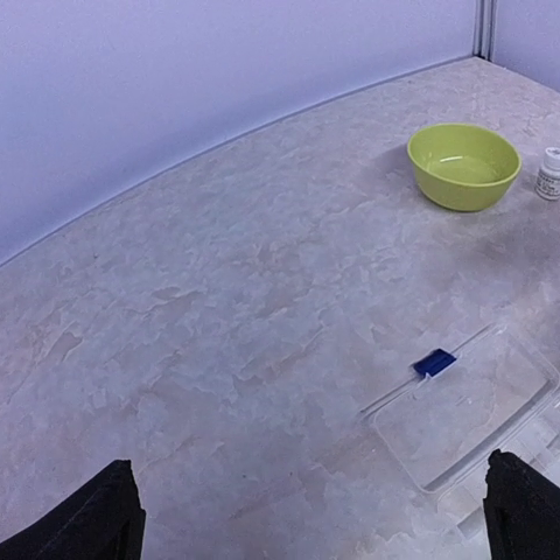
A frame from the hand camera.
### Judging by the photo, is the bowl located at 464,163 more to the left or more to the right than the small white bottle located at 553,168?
Left.

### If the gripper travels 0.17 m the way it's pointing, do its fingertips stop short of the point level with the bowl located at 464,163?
Yes.

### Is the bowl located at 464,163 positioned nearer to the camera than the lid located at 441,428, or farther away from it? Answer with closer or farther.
Farther.

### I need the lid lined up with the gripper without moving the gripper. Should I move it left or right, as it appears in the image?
Left.

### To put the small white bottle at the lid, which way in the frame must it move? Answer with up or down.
Down.

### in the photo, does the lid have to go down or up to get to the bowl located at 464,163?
Up.

